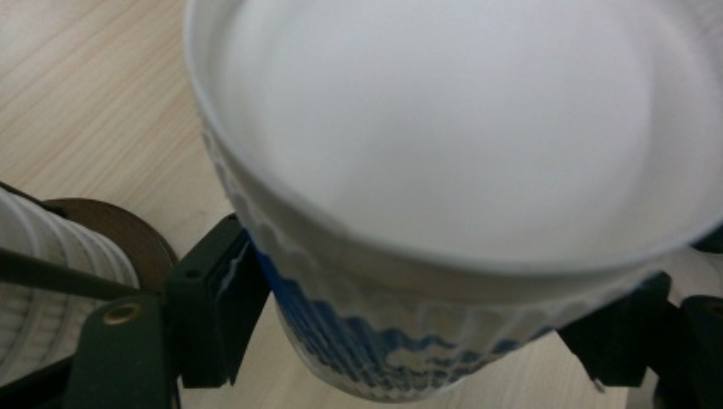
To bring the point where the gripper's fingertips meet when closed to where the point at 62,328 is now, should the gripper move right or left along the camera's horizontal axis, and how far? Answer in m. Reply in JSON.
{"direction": "left", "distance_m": 0.092}

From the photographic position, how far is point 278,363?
0.171 m

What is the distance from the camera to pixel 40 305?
0.318ft

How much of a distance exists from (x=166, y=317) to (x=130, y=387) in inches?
0.68

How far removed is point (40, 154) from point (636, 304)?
251 mm

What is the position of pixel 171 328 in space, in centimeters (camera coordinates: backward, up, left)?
(-6.7, -2.2, 3.5)

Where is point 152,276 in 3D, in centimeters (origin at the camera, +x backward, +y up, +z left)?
(-16.4, -3.2, 9.3)

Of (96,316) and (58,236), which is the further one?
(58,236)

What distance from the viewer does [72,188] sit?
0.606 ft

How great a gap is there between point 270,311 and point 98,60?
0.175 metres

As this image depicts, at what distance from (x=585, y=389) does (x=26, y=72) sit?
34.2cm

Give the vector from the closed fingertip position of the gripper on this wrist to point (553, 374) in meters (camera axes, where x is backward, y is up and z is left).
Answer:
(-0.073, -0.079, -0.088)

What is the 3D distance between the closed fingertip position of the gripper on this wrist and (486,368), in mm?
114

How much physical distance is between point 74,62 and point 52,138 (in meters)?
0.049

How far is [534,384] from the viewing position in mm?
184

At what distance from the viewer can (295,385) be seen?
16.9cm

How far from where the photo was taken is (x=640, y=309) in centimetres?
6.7

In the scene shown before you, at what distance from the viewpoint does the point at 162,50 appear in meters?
0.219

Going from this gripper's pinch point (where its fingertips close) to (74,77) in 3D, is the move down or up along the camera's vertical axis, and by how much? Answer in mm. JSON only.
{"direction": "up", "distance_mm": 79}

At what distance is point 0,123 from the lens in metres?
0.191

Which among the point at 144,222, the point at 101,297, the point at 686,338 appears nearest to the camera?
the point at 686,338

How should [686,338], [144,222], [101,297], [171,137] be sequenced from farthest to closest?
1. [171,137]
2. [144,222]
3. [101,297]
4. [686,338]

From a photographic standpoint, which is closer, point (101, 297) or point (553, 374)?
point (101, 297)

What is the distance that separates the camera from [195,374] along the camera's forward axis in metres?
0.070

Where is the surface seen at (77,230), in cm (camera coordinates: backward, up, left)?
(-13.9, -1.0, 10.7)

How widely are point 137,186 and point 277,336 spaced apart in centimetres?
10.5

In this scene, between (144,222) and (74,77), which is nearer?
(144,222)
